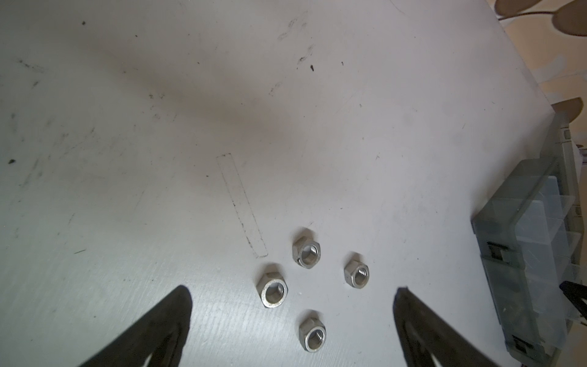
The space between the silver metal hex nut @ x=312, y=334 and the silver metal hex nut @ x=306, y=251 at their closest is 5.4 cm.
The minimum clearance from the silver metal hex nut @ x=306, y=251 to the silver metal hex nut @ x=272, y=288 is 1.8 cm.
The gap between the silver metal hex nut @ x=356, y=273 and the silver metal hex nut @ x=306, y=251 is 4.5 cm.
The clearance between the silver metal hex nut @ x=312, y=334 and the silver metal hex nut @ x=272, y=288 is 4.1 cm.
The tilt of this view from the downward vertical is 25 deg.
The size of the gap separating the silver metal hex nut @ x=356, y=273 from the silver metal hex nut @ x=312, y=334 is 4.6 cm.
